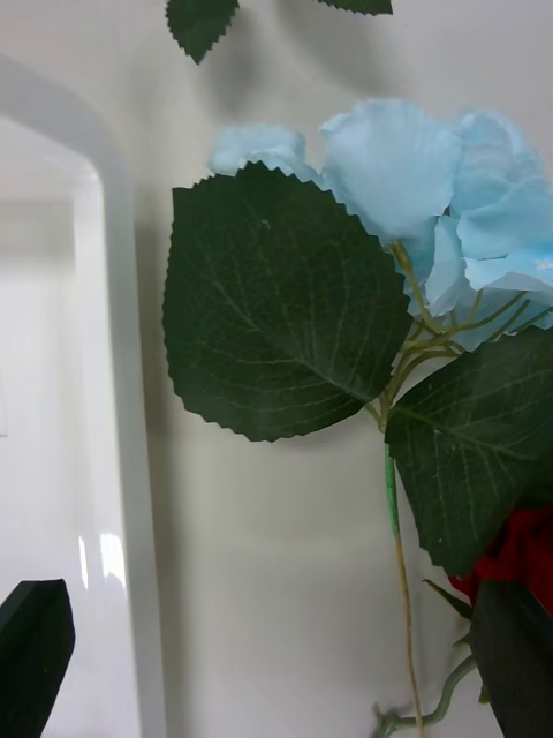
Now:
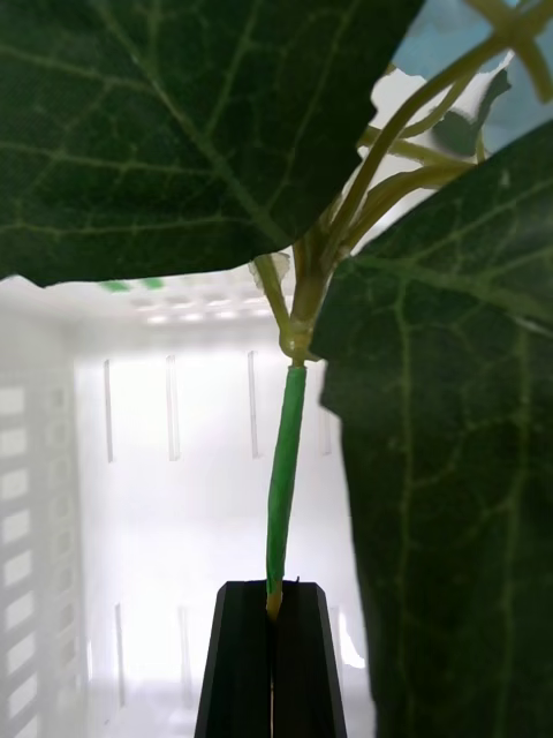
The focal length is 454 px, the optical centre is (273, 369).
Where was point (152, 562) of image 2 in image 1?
out of view
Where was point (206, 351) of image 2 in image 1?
out of view
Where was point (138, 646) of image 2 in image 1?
out of view
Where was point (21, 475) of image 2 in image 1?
out of view
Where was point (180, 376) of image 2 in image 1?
out of view
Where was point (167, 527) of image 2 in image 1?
out of view
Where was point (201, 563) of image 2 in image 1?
out of view
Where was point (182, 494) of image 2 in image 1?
out of view
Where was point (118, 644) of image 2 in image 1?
out of view
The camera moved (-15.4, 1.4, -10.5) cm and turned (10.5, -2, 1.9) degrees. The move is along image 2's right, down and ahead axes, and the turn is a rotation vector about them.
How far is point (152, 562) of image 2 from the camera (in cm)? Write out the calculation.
Match in image 1: out of view, so can't triangulate
Depth by eye ≈ 32.3 cm
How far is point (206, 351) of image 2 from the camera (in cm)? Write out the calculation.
Match in image 1: out of view, so can't triangulate
Depth by eye ≈ 32.3 cm
